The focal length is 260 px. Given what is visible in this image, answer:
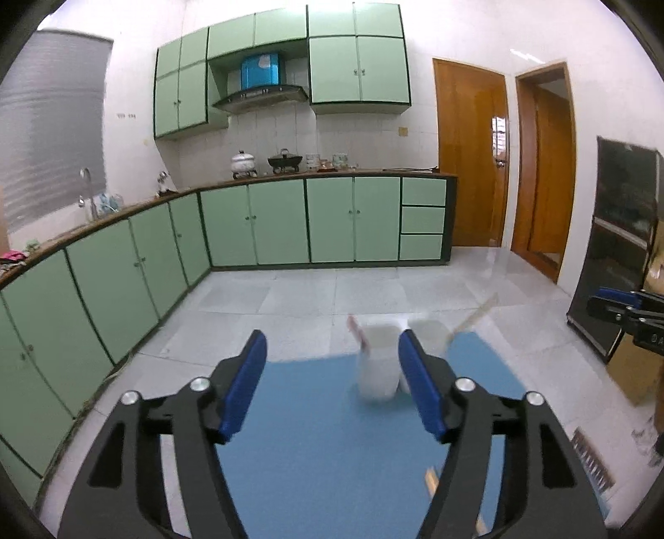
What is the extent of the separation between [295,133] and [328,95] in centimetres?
62.5

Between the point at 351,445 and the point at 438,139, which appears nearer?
the point at 351,445

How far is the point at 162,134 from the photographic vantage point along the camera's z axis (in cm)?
179.4

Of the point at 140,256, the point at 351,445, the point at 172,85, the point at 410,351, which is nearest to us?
the point at 410,351

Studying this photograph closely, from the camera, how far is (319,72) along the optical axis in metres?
1.585

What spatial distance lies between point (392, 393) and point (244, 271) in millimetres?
2021

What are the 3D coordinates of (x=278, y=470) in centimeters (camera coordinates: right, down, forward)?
(-7.6, 28.3, 27.5)

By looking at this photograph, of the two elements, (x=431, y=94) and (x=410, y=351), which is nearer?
(x=410, y=351)

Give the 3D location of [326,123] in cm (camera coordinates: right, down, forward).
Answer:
(-4.9, -138.6, 216.3)

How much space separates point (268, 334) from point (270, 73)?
210.1 centimetres

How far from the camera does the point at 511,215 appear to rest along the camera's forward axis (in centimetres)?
234.2

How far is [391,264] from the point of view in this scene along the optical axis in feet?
7.020

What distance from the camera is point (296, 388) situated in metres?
0.426

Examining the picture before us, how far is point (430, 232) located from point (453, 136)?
1.128 meters

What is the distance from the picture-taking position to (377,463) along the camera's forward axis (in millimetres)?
283

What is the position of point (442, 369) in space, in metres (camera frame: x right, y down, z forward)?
(0.043, 0.039, 0.088)

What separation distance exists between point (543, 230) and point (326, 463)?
3.294m

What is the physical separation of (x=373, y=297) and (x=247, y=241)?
1153mm

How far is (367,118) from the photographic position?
212.3cm

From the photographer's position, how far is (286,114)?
7.002ft

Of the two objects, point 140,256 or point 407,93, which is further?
point 407,93

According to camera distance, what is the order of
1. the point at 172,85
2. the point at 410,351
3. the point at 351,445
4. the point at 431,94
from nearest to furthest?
the point at 410,351 → the point at 351,445 → the point at 172,85 → the point at 431,94

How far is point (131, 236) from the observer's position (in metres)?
1.164
